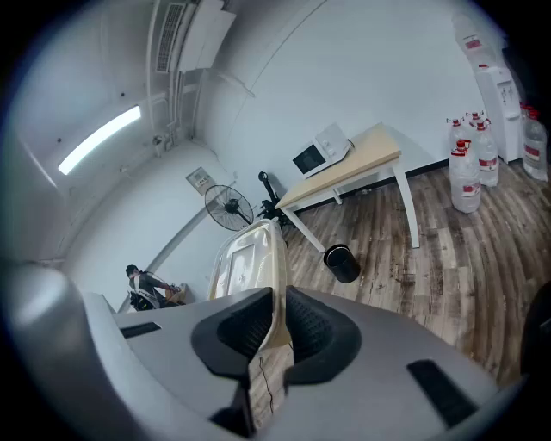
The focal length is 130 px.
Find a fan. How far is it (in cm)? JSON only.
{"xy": [228, 207], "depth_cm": 183.5}
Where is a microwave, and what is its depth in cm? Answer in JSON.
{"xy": [328, 147], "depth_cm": 85.1}
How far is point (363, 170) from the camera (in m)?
0.615
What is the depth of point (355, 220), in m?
1.475
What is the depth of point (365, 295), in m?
0.806
